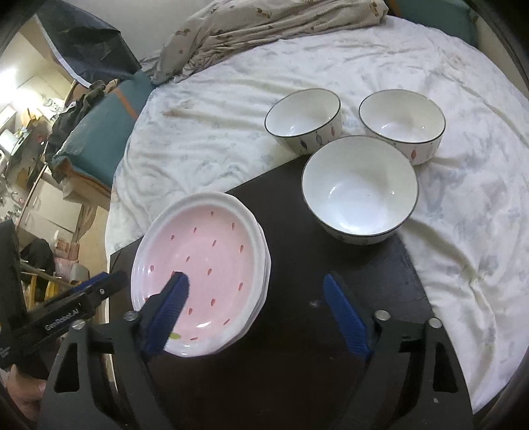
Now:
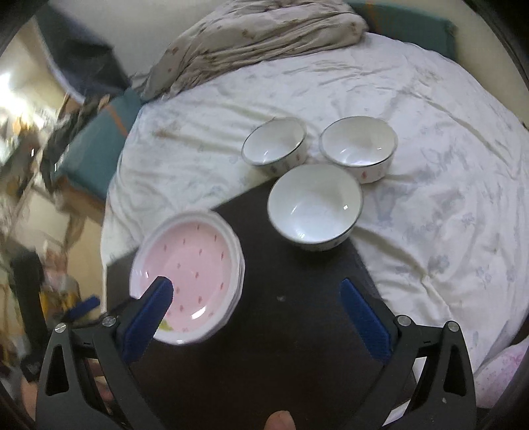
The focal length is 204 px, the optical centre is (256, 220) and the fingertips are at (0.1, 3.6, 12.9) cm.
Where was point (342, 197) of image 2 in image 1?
[388, 180]
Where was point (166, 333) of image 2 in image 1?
[172, 341]
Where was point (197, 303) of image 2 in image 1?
[210, 307]
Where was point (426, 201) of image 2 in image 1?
[476, 191]
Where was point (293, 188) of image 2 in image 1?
[331, 165]
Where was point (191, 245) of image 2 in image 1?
[203, 235]
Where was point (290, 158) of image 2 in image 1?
[323, 132]
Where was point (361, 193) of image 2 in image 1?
[415, 175]
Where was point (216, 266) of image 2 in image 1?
[233, 261]
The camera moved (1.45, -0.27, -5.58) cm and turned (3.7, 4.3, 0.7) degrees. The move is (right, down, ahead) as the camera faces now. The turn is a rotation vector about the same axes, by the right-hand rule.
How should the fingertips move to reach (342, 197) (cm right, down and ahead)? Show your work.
In image 1: (388, 180)
Lens distortion: too large to triangulate
Depth by eye: about 26.3 cm
Right of the camera: about 11.8 cm
Down from the camera: about -3.1 cm
From the fingertips = (right, down, depth) - fingertips = (11.8, -3.1, 26.3) - (0.1, 3.6, 12.9) = (11.7, -6.7, 13.4) cm
Would the fingertips close on that exact spot? no
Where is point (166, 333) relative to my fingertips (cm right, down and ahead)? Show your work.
In image 1: (172, 341)
Lens distortion: significant, but it mostly cancels in the depth
Without the rotation = (172, 341) rotated by (-3.7, -4.3, -0.7) degrees = (151, 366)
Parallax in y = 366 - 333 = 33 px
Pixels from centre = 366 - 220 = 146 px
Depth = (focal length * move down - pixels from centre * move ahead) / parallax = (204 * (-0.27) - 146 * (-5.58)) / 33 = (-55.08 - (-814.68)) / 33 = 759.6 / 33 = 23.0 cm
Right of the camera: about -12.4 cm
Down from the camera: about 15.7 cm
From the fingertips = (right, down, depth) - fingertips = (-12.4, 15.7, 23.0) - (0.1, 3.6, 12.9) = (-12.5, 12.1, 10.1) cm
Would the fingertips close on that exact spot? no
